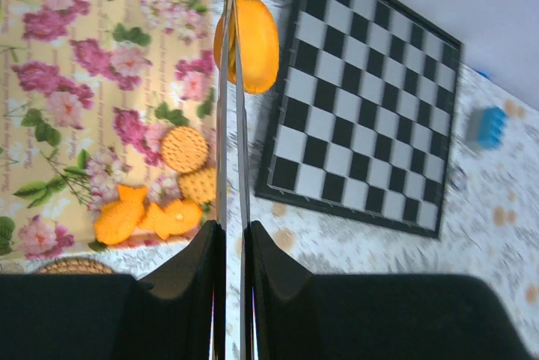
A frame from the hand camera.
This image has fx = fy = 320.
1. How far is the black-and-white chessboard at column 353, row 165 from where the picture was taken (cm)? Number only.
40.8
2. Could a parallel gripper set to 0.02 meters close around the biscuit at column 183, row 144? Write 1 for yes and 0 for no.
0
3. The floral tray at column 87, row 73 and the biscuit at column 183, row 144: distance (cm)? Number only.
11.0
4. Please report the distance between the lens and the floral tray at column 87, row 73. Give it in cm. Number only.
29.8
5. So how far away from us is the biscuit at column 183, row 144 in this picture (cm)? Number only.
32.5
